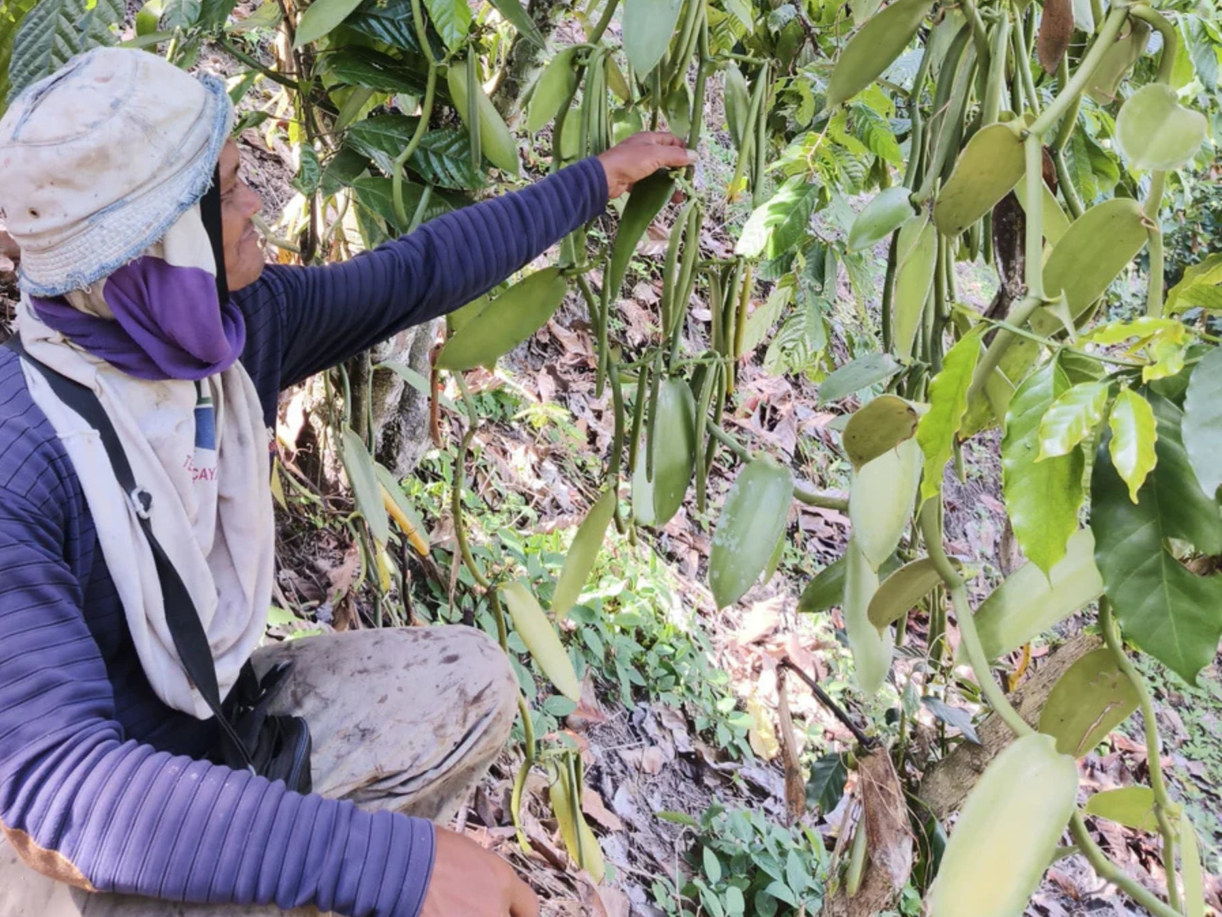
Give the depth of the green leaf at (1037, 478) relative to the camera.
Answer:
Looks like 1.02 meters.
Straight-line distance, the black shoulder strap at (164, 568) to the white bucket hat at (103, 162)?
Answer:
Looks like 0.41 meters.
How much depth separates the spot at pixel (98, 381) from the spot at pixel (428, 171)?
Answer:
It's 0.33 meters deeper.
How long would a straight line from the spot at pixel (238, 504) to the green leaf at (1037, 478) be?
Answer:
Around 0.95 meters, point to point.
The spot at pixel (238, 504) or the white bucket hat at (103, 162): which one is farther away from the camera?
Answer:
That's the spot at pixel (238, 504).
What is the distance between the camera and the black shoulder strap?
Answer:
It's roughly 1.51 meters from the lens.
